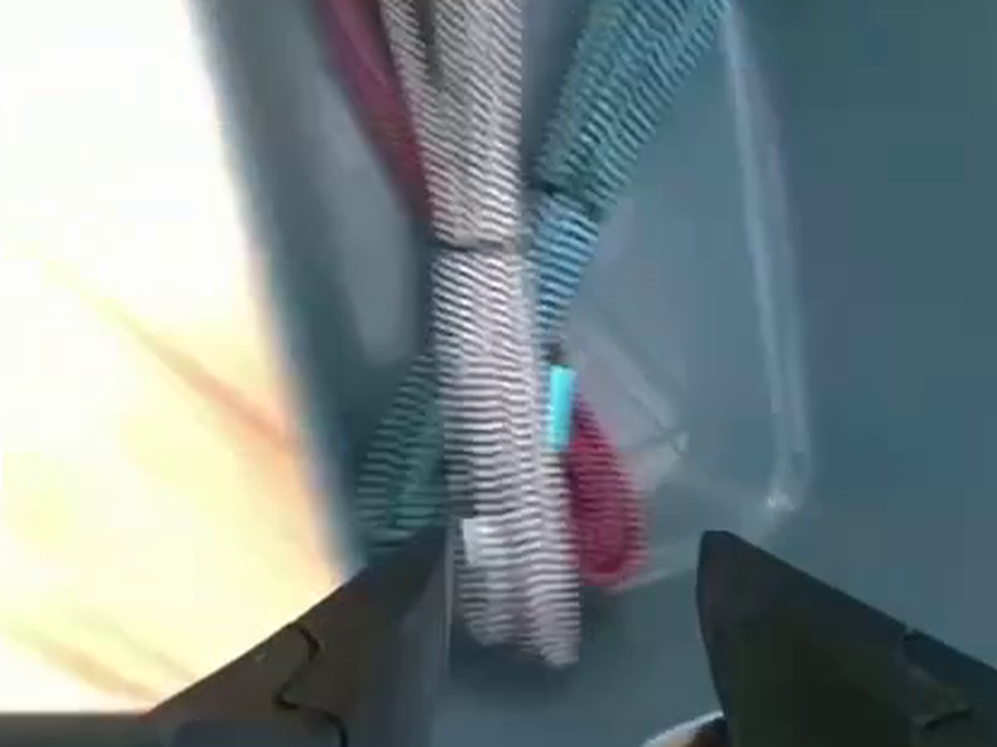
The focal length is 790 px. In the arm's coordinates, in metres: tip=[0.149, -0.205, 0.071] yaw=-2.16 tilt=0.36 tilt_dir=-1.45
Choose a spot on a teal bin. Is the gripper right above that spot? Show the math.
Teal bin: at (846, 347)
Going straight down, the gripper lands at: (496, 496)
Error right in the image ≈ 0.101 m
Error up in the image ≈ 0.028 m
Image right, in the arm's axes = (cos(yaw), sin(yaw)) = (cos(-2.16), sin(-2.16)) = (-0.556, -0.831)
Image up, in the arm's axes = (-sin(yaw), cos(yaw)) = (0.831, -0.556)
Move = error right × image right + error up × image up = 0.101 × (-0.556, -0.831) + 0.028 × (0.831, -0.556) = (-0.033, -0.099) m
New position = tip + move = (0.149, -0.205) + (-0.033, -0.099) = (0.116, -0.304) m
Distance to move = √((-0.033)² + (-0.099)²) = 0.104 m
Lined up (within 0.02 m)? 0.104 ≥ 0.02, so no
